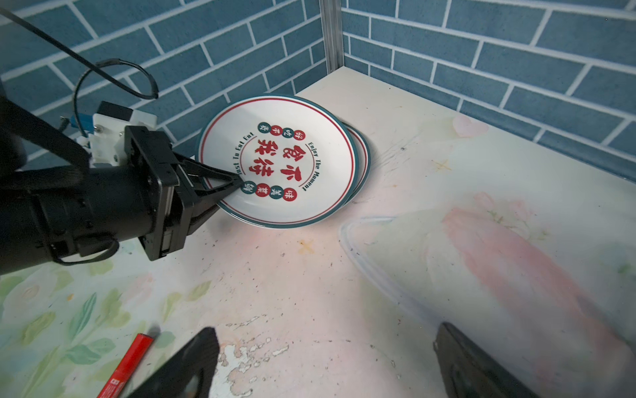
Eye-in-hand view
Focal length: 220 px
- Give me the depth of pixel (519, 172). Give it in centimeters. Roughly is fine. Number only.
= 30
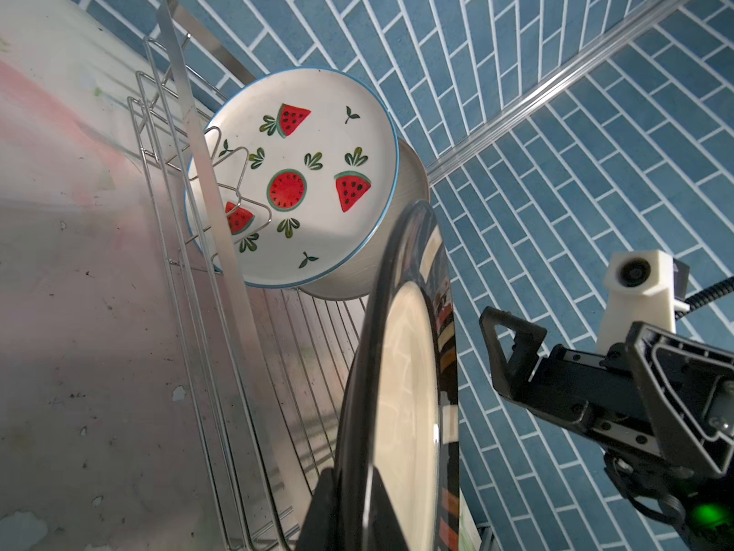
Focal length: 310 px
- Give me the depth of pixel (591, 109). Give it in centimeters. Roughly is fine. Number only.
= 71
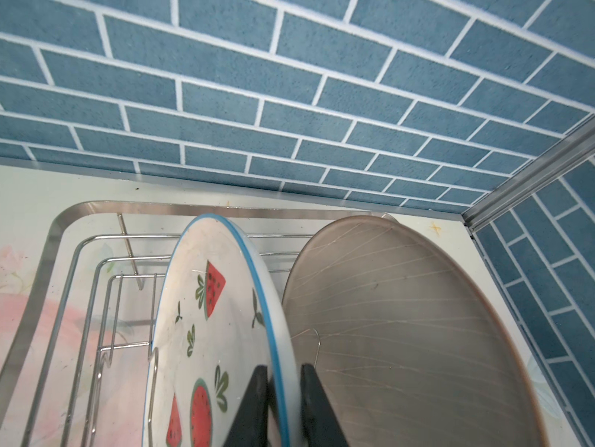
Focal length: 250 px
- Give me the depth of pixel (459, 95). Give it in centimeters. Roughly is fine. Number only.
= 34
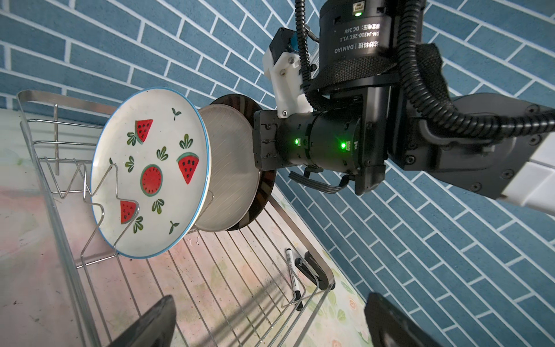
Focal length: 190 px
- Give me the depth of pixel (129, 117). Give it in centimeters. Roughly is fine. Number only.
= 28
